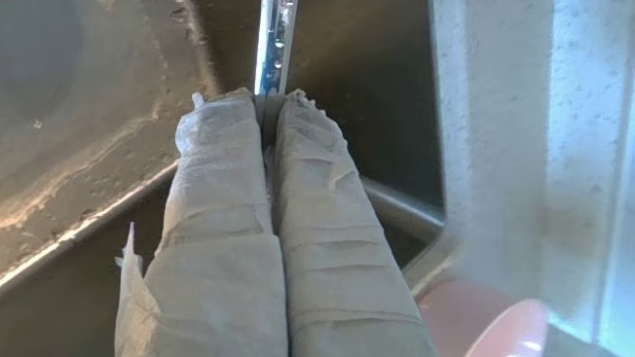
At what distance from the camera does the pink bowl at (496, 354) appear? About 416 millimeters.
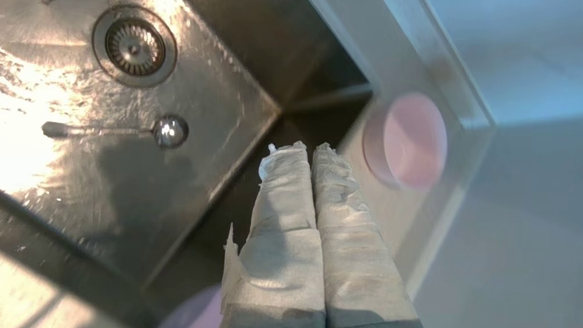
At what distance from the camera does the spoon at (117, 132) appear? About 525 millimeters.
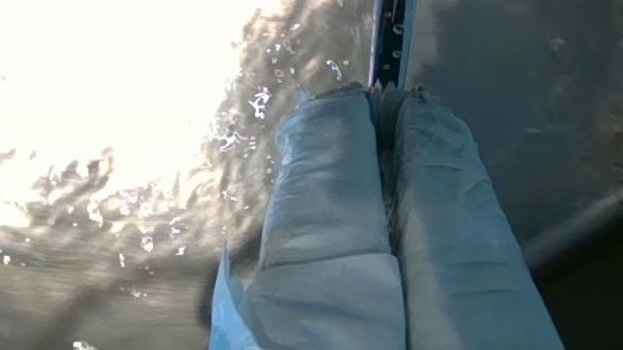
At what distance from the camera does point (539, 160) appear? About 315 millimeters.
